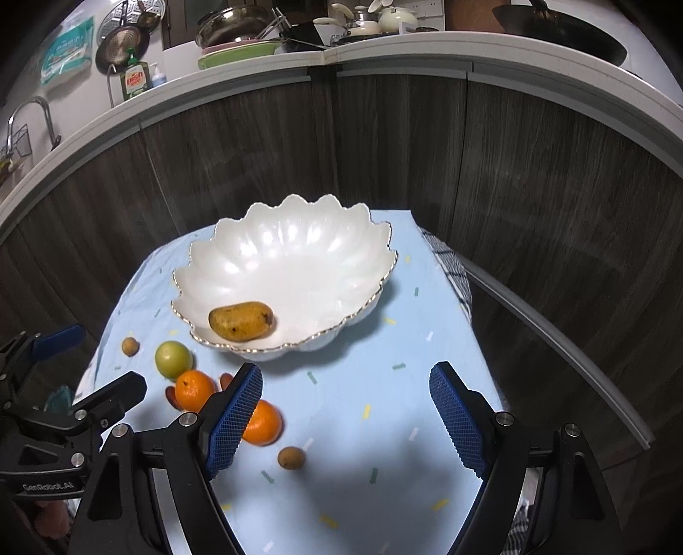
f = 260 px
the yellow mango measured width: 1.7 inches.
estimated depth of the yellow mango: 10.3 inches.
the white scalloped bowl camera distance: 15.4 inches.
